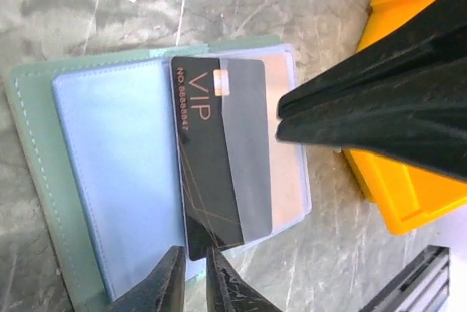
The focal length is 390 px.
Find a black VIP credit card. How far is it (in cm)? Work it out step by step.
Position in the image: (218, 93)
Edge pixels: (217, 58), (228, 248)
Size in pixels = √((228 − 217)² + (248 − 58)²) = 190 px
Actual size ≈ 8.5 cm
Depth = focal length × actual size / size in pixels = 390 × 8.5 / 190 = 17.4 cm
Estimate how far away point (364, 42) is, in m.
0.30
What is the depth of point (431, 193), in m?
0.30
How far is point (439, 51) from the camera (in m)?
0.09
